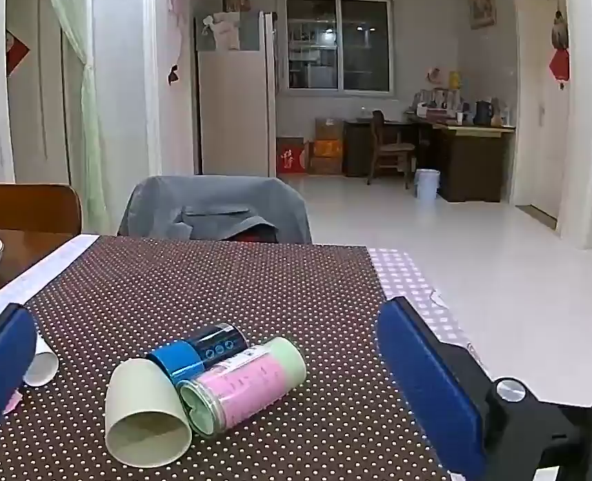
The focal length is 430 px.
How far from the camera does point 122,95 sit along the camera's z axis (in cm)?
229.2

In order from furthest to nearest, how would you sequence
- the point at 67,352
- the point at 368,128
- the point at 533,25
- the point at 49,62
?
the point at 368,128 → the point at 533,25 → the point at 49,62 → the point at 67,352

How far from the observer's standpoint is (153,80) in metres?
2.31

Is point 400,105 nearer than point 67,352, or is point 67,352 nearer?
point 67,352

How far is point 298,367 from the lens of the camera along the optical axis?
460 millimetres

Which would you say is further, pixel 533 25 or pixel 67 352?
pixel 533 25

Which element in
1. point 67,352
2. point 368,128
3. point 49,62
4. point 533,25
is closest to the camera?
point 67,352

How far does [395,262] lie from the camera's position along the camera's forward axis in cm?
85.6

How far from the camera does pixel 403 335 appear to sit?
110 millimetres

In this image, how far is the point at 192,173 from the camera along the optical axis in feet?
11.81

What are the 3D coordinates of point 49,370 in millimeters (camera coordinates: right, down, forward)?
(-289, 170, 441)

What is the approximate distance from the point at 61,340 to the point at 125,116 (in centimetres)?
213.5

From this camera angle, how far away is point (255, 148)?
13.160 ft

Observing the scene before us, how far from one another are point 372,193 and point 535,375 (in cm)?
286.9

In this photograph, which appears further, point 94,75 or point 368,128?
point 368,128

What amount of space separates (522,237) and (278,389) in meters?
3.23

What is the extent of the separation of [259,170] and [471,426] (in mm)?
4089

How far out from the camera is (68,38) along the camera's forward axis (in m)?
1.88

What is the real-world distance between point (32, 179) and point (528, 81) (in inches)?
165.09

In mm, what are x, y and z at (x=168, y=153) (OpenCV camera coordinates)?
(-851, -584, 2742)

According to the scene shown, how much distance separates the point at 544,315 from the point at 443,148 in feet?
8.02

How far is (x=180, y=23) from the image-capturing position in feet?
9.69

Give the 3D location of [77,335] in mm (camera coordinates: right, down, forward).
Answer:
(-303, 145, 543)
